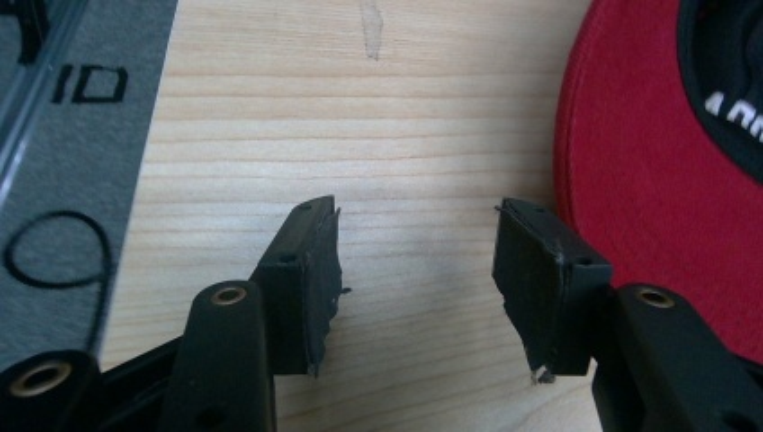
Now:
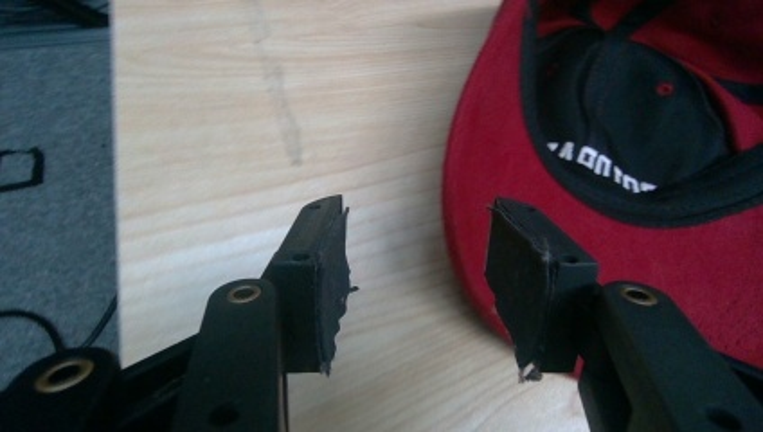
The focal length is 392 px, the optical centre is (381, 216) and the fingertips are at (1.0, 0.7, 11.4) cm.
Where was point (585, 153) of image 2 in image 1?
[739, 110]
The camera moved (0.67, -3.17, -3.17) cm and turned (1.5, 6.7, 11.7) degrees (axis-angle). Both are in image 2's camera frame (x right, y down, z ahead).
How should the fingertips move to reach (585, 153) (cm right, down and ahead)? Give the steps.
Same point in image 1: (739, 110)
Lens distortion: small
Without the rotation = (739, 110) rotated by (-1.5, -6.7, -11.7) degrees = (636, 70)
Parallax in y = 70 − 153 = -83 px
Pixels from centre = 70 − 216 = -146 px
Depth = (focal length × move down − pixels from centre × move ahead) / parallax = (392 × (-3.17) − (-146) × (-3.17)) / (-83) = (-1242.64 − 462.82) / (-83) = -1705.46 / (-83) = 20.5 cm
Right of the camera = (x − centre x) × depth / focal length = (585 − 381) × 20.5 / 392 = 10.7 cm
Down from the camera = (y − centre y) × depth / focal length = (153 − 216) × 20.5 / 392 = -3.3 cm
From the fingertips = (right, down, depth) − fingertips = (10.7, -3.3, 20.5) − (1.0, 0.7, 11.4) = (9.7, -4.0, 9.1) cm
Between the fingers? no
